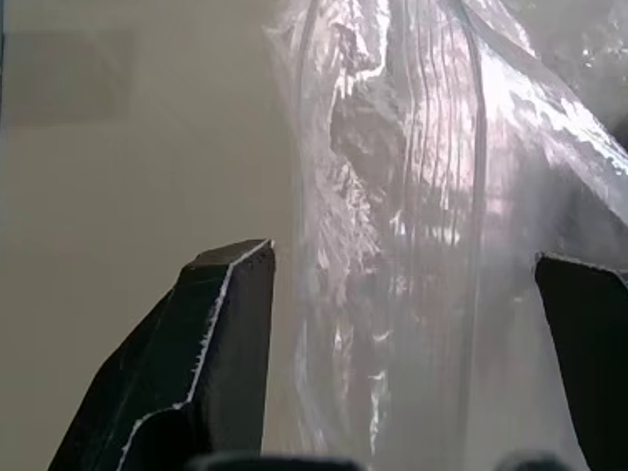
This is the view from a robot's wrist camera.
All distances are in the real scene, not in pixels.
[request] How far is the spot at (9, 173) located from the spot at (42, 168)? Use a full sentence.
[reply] The estimated distance from the spot at (42, 168) to the spot at (9, 173) is 1.2 centimetres.
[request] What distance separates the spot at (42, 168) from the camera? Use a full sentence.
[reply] The estimated depth of the spot at (42, 168) from the camera is 24.0 centimetres.
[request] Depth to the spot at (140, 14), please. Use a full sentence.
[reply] The image puts the spot at (140, 14) at a depth of 26.7 centimetres.
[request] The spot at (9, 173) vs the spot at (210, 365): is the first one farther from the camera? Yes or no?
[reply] Yes.
